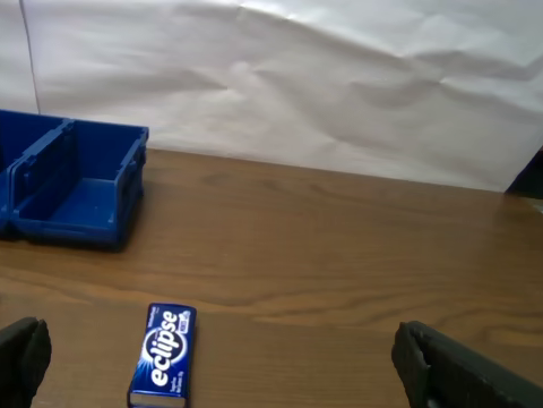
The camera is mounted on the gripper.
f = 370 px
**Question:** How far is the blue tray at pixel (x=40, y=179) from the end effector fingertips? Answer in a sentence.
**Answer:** From the end effector fingertips to the blue tray at pixel (x=40, y=179) it is 34.7 cm.

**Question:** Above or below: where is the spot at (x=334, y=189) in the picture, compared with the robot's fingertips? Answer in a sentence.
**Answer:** In the picture, the spot at (x=334, y=189) is above the robot's fingertips.

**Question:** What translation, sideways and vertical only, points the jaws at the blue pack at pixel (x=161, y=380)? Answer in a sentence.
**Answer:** The horizontal and vertical correction to target the blue pack at pixel (x=161, y=380) is 4.4 cm left and 14.0 cm down.

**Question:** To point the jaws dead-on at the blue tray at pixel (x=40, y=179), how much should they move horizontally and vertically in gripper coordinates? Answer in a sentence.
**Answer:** In the gripper frame, pointing the fingers straight at the blue tray at pixel (x=40, y=179) calls for a shift of 19.7 cm left and 8.2 cm down.

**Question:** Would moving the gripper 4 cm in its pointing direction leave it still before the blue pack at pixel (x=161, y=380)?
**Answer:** Yes.

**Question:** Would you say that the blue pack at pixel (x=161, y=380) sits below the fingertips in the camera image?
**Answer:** Yes.

